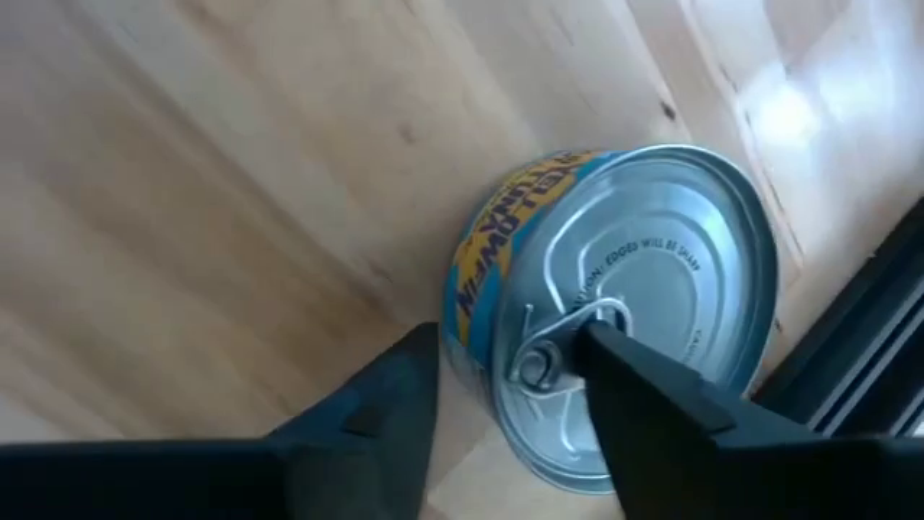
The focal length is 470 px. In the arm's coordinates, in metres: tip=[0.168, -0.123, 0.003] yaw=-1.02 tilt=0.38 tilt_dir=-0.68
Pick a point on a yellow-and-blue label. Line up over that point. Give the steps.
Yellow-and-blue label: at (495, 237)
Going straight down, the gripper lands at: (518, 342)
Gap right in the image ≈ -0.007 m
Gap up in the image ≈ 0.025 m
Image right, in the arm's axes = (cos(yaw), sin(yaw)) = (cos(-1.02), sin(-1.02)) = (0.523, -0.852)
Image up, in the arm's axes = (-sin(yaw), cos(yaw)) = (0.852, 0.523)
Move = gap right * image right + gap up * image up = -0.007 * (0.523, -0.852) + 0.025 * (0.852, 0.523) = (0.018, 0.019) m
Target = tip + move = (0.168, -0.123) + (0.018, 0.019) = (0.186, -0.104) m
Distance to move = sqrt(0.018^2 + 0.019^2) = 0.026 m
Lined up before moving (within 0.02 m)? 0.026 >= 0.02, so no
